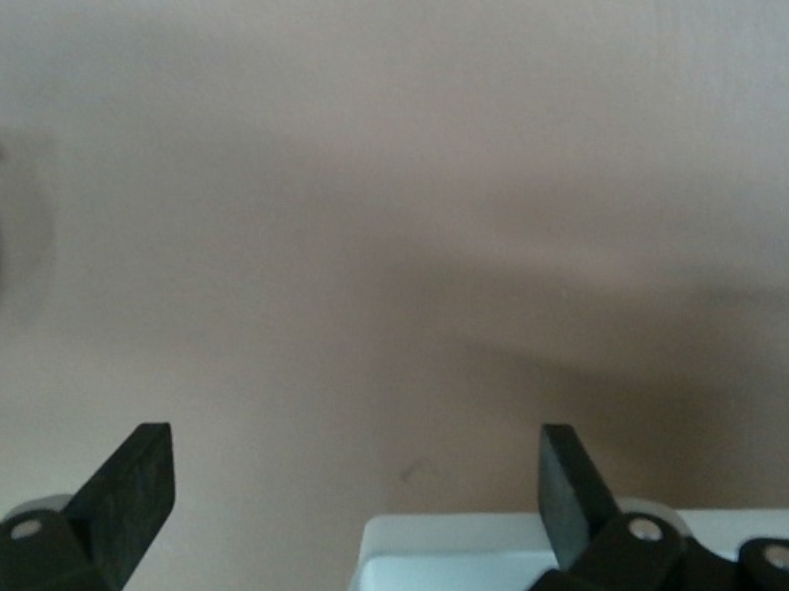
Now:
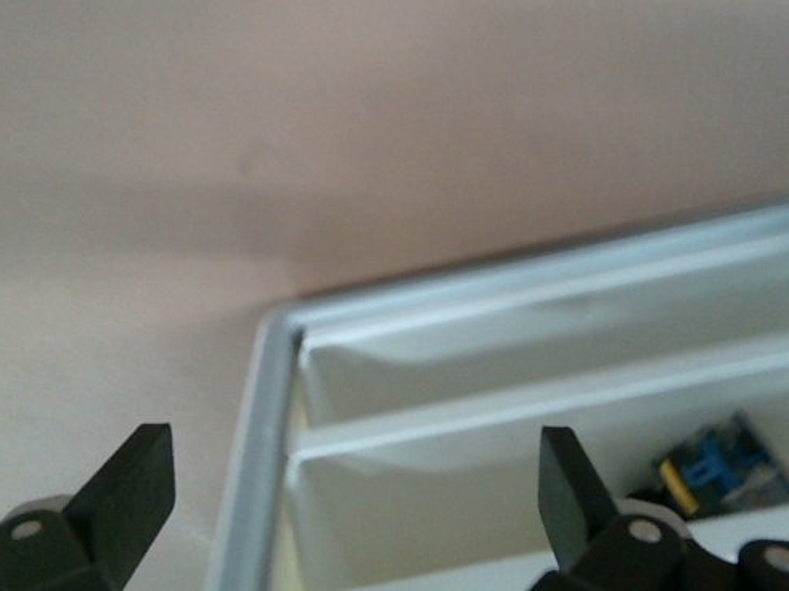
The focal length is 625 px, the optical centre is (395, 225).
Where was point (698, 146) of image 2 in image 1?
out of view
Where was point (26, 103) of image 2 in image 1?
[246, 394]
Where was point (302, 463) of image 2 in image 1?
out of view
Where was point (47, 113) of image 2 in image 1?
[260, 404]
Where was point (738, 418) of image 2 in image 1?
out of view
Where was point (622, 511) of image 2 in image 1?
on the gripper
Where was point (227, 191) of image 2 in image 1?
[386, 493]
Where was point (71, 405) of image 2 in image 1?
out of view
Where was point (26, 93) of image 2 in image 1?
[249, 388]
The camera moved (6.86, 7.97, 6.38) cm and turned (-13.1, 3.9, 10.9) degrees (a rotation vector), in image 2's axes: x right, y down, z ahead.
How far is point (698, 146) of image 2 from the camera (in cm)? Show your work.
Match in image 1: out of view, so can't triangulate
Estimated depth ≈ 28.2 cm
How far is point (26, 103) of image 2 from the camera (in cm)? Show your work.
Match in image 1: (246, 394)
Lens distortion: small
With the camera's turn undone = (246, 394) rotated by (13.1, -3.9, -10.9) degrees = (228, 278)
Shift in x = 228 - 26 = 202 px
Pixels from centre = 228 - 395 = -167 px
Depth = (focal length * move right - pixels from centre * move ahead) / shift = (625 * 6.86 - (-167) * 6.38) / 202 = (4287.5 - (-1065.46)) / 202 = 5352.96 / 202 = 26.5 cm
